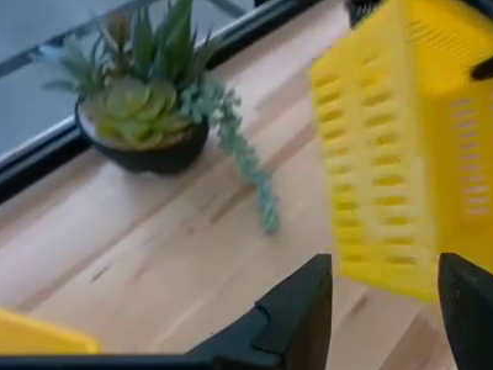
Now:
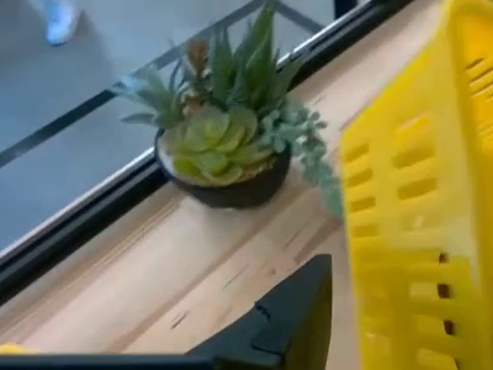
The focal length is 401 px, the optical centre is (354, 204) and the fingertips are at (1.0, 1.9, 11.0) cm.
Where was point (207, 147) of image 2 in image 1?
[129, 114]
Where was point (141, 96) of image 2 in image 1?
[62, 64]
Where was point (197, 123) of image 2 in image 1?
[119, 92]
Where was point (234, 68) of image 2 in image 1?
[155, 44]
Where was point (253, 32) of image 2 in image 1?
[173, 12]
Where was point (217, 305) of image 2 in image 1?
[137, 259]
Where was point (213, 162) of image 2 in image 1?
[135, 127]
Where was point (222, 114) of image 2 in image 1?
[143, 85]
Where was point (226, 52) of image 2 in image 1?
[147, 29]
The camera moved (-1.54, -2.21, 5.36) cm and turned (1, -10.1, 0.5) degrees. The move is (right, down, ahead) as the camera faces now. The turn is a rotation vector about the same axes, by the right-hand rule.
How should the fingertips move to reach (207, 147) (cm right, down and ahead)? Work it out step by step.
In image 1: (129, 114)
Lens distortion: small
Corrected for the turn = (129, 114) rotated by (-1, 10.1, -0.5) degrees = (214, 129)
Parallax in y = 129 - 147 = -18 px
Pixels from centre = 129 - 204 = -75 px
Depth = (focal length * move down - pixels from centre * move ahead) / parallax = (401 * (-2.21) - (-75) * 5.36) / (-18) = (-886.21 - (-402)) / (-18) = -484.21 / (-18) = 26.9 cm
Right of the camera = (x - centre x) * depth / focal length = (207 - 354) * 26.9 / 401 = -9.9 cm
Down from the camera = (y - centre y) * depth / focal length = (147 - 204) * 26.9 / 401 = -3.8 cm
From the fingertips = (right, down, depth) - fingertips = (-9.9, -3.8, 26.9) - (1.0, 1.9, 11.0) = (-10.9, -5.7, 15.9) cm
Is that point where the fingertips would close? no
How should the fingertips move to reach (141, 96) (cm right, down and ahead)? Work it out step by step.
In image 1: (62, 64)
Lens distortion: small, but the point shifts too little to triangulate reliably
Estimated depth: about 27.3 cm
Right of the camera: about -14.7 cm
Down from the camera: about -7.4 cm
From the fingertips = (right, down, depth) - fingertips = (-14.7, -7.4, 27.3) - (1.0, 1.9, 11.0) = (-15.7, -9.3, 16.3) cm
Is that point where the fingertips would close? no
